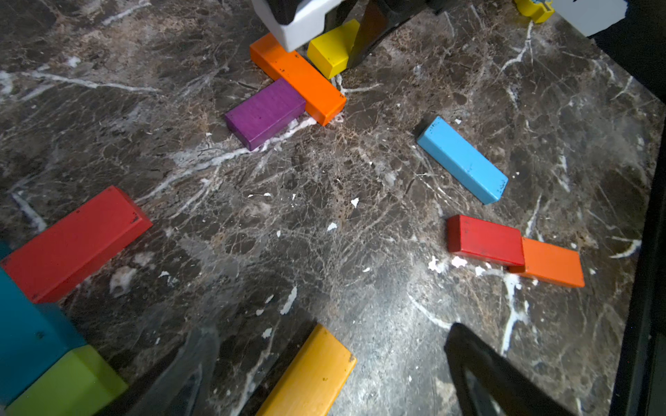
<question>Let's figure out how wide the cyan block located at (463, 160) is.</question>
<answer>3.2 cm</answer>
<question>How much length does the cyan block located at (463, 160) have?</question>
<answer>8.7 cm</answer>
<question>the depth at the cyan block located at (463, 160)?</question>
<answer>21.2 cm</answer>
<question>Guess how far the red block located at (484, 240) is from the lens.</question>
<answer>19.1 cm</answer>
